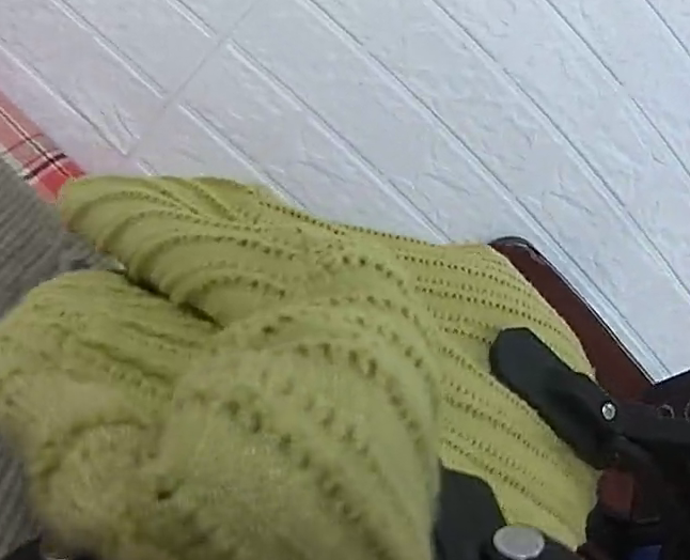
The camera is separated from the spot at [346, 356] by 9.0 centimeters.
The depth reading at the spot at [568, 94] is 58.2 centimeters.
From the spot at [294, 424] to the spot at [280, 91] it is 55.4 centimeters.
